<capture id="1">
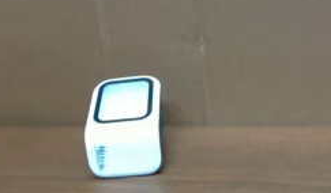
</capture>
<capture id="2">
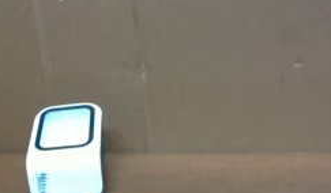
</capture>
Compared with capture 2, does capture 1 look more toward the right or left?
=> Left.
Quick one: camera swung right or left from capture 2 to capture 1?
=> Left.
